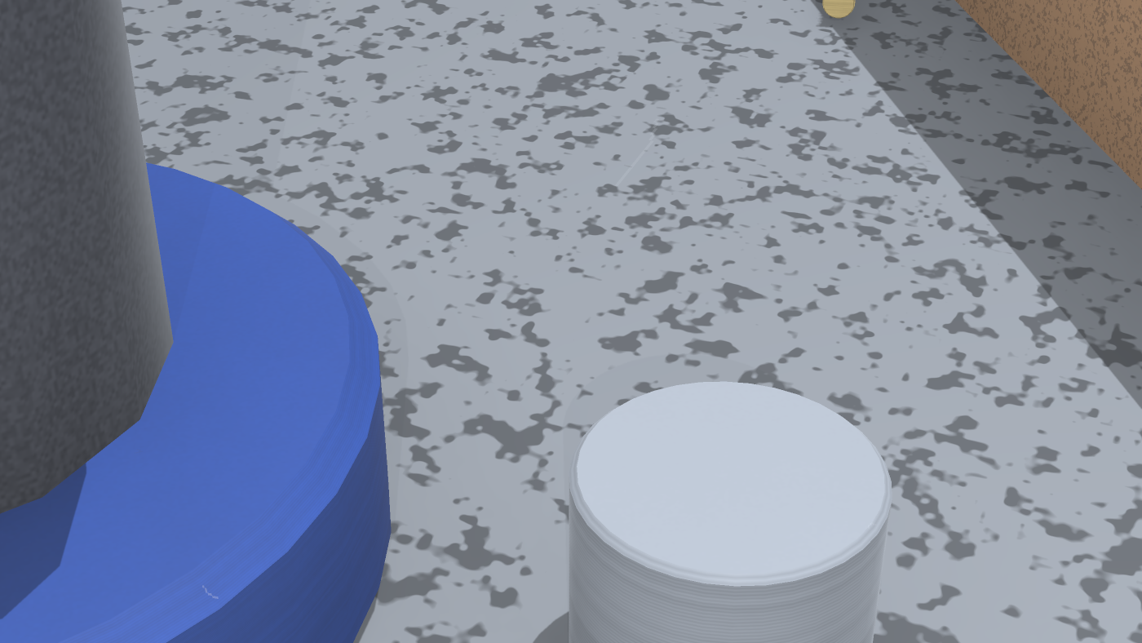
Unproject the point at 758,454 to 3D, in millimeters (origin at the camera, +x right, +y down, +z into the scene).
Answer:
(24, 17, 221)

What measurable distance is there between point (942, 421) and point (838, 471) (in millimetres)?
73

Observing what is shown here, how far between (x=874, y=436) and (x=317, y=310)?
0.311 feet

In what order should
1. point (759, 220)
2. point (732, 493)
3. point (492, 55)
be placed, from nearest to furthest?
point (732, 493) → point (759, 220) → point (492, 55)

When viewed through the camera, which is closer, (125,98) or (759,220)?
(125,98)

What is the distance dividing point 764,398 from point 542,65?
18.7 cm

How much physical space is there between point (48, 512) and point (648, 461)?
0.075m

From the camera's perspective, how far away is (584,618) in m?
0.220

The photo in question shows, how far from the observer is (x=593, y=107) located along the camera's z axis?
383 millimetres

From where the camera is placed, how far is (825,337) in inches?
12.07

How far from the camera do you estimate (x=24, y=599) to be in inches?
7.82

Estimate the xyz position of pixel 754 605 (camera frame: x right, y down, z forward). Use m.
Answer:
(0.022, 0.034, 0.203)

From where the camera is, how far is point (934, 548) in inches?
10.20

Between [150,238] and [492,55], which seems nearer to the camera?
[150,238]

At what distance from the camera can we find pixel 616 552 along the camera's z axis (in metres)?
0.207

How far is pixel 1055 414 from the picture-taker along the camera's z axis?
0.943ft

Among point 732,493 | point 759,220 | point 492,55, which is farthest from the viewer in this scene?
point 492,55

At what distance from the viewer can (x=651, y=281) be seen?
0.322 m

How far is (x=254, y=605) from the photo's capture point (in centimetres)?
20.9

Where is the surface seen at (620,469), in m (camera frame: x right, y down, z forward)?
(0.006, 0.019, 0.218)

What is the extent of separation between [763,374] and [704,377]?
0.010m

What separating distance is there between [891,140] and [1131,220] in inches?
2.14
